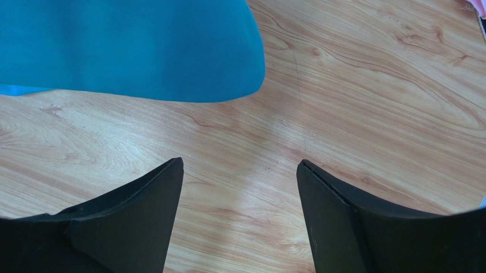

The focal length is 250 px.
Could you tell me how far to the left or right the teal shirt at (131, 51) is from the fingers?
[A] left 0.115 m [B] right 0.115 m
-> A
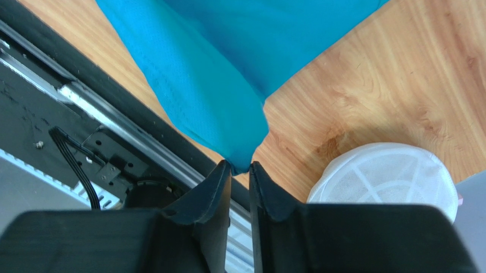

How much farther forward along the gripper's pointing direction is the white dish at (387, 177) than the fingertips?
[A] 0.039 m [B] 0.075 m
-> A
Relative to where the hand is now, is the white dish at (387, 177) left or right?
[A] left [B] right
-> B
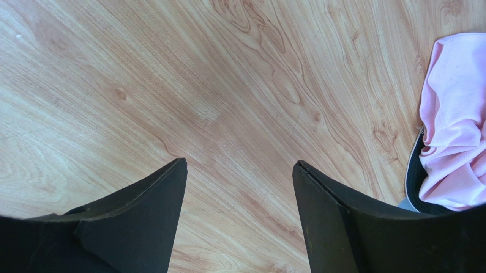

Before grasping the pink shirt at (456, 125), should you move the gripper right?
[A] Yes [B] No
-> A
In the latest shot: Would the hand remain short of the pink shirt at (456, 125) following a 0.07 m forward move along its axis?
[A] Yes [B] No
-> A
